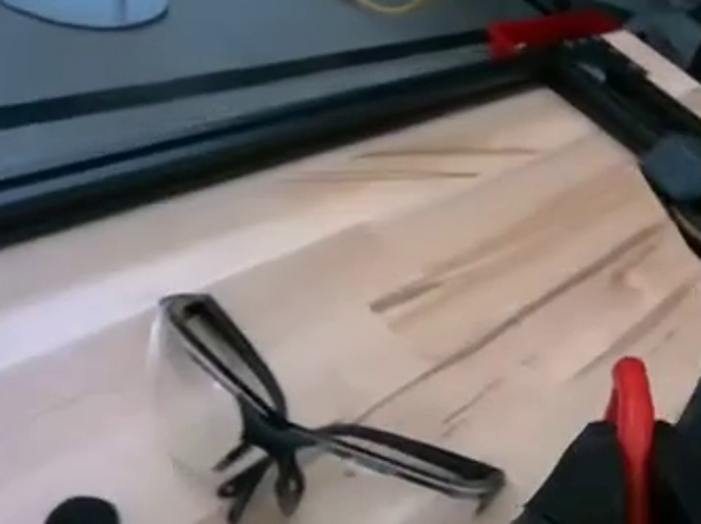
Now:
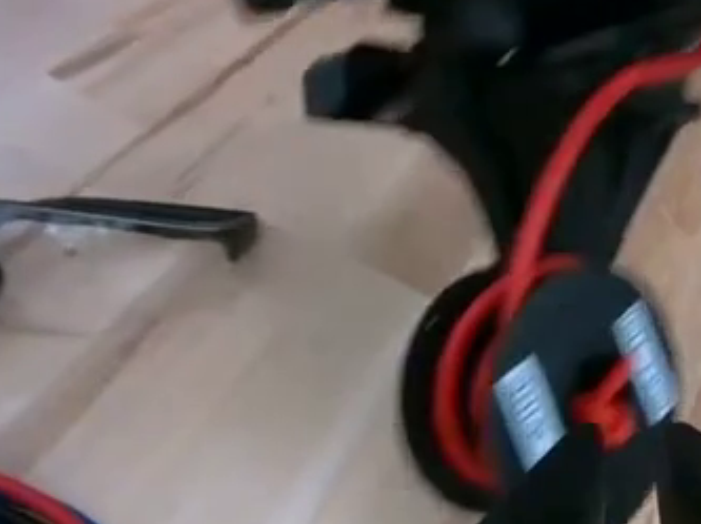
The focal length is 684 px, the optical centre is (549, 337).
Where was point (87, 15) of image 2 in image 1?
[407, 260]
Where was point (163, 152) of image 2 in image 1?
[438, 393]
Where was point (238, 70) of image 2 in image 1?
[510, 328]
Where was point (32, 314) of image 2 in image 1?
out of view
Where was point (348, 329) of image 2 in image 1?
out of view
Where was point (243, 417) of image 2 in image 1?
out of view
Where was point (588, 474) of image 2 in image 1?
on the gripper
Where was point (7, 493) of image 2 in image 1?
out of view
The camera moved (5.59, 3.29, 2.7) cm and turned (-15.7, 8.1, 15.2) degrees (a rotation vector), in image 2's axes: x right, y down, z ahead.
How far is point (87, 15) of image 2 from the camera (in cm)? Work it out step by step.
Match in image 1: (407, 260)
Lens distortion: too large to triangulate
Estimated depth ≈ 28.2 cm
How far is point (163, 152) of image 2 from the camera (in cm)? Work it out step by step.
Match in image 1: (438, 393)
Lens distortion: small
Corrected for the turn = (438, 393) rotated by (15.7, -8.1, -15.2) degrees = (329, 246)
Disparity in x = 329 − 163 = 166 px
Pixels from centre = 329 − 549 = -220 px
Depth = (focal length × move right − pixels from centre × move ahead) ÷ disparity = (684 × 5.59 − (-220) × 2.7) ÷ 166 = (3823.56 − (-594)) ÷ 166 = 4417.56 ÷ 166 = 26.6 cm
